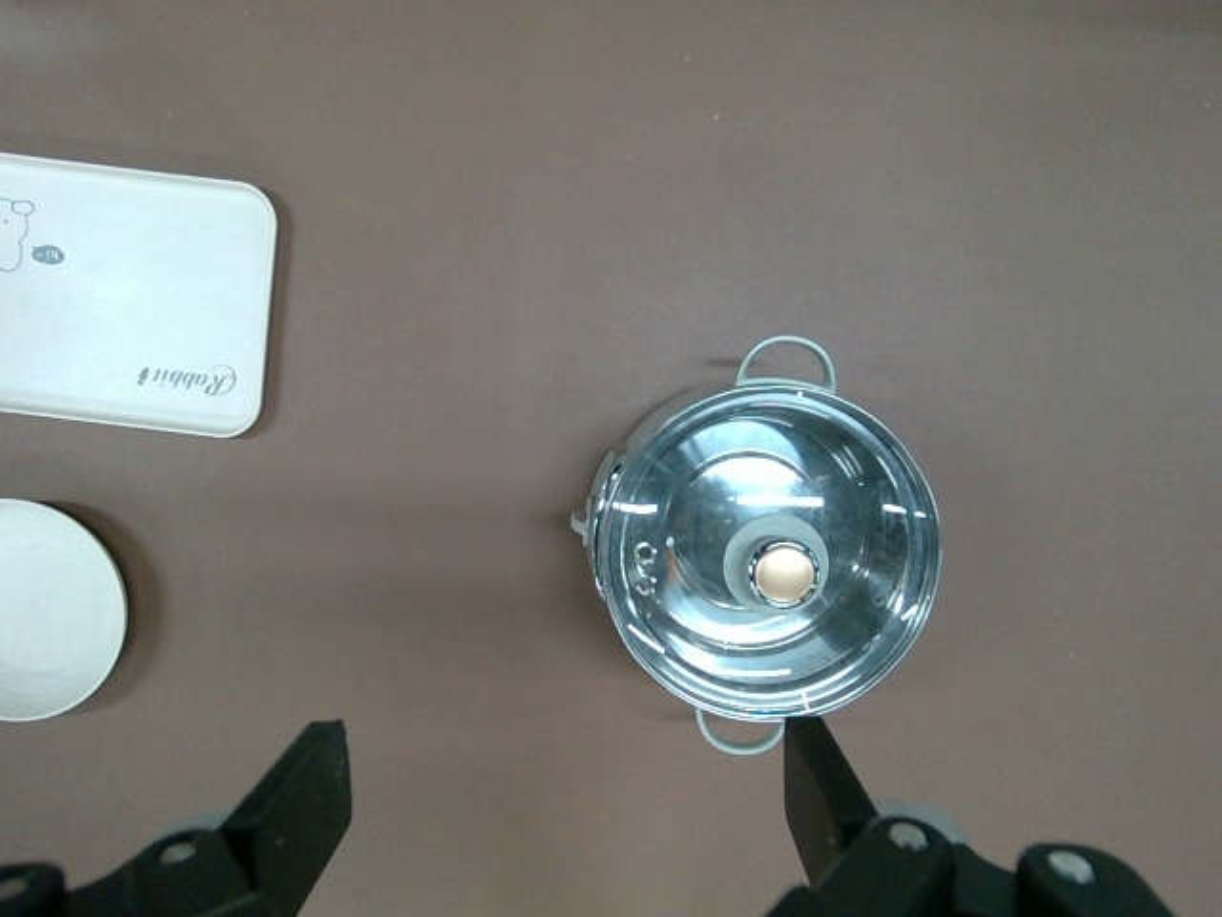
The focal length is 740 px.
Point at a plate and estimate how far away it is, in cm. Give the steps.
Location: (62, 583)
Opposite edges: (63, 512), (63, 711)
Apparent span = 711 - 512 = 199 px
Real span ≈ 17.7 cm
Depth = focal length * real span / apparent span = 740 * 17.7 / 199 = 65.8 cm
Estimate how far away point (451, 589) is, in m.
0.66
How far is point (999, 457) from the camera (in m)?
0.65
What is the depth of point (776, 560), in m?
0.48
